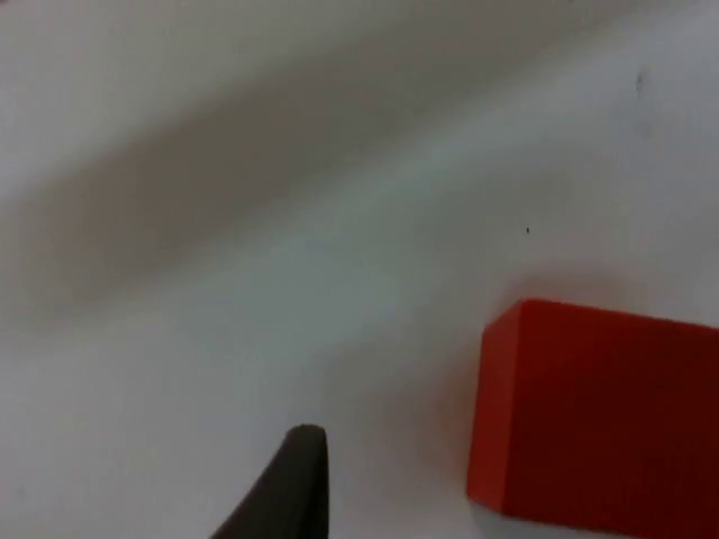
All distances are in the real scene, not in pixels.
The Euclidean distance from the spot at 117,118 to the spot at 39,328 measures 7.1 centimetres.
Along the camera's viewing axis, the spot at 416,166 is 21.8 centimetres out.
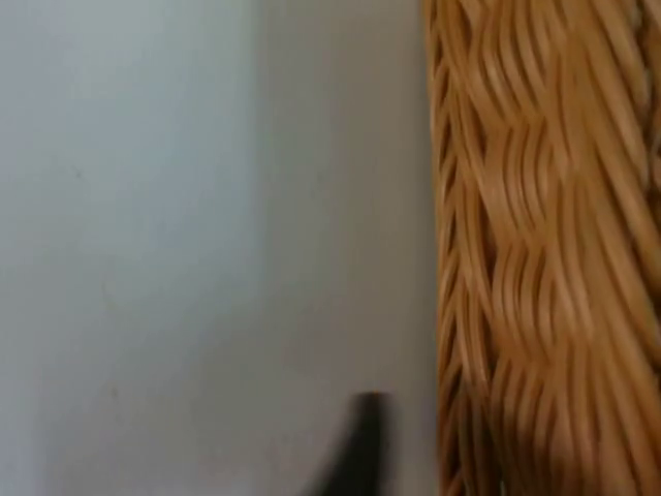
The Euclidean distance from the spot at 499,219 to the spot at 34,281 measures 8.3 centimetres.
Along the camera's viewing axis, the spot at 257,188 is 13.3 centimetres out.
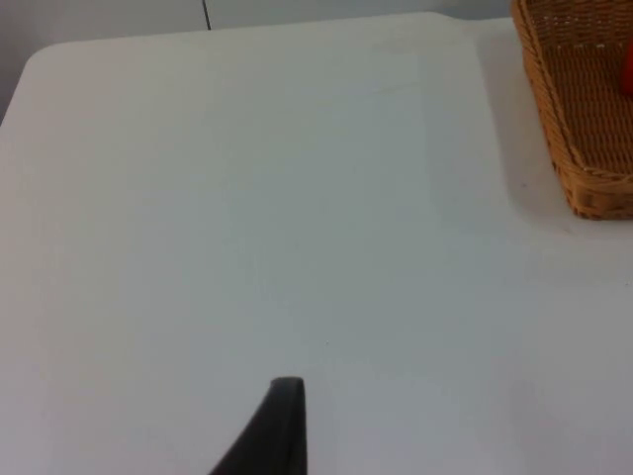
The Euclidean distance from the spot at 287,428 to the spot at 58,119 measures 62.1 centimetres.
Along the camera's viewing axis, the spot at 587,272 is 49.2 centimetres out.
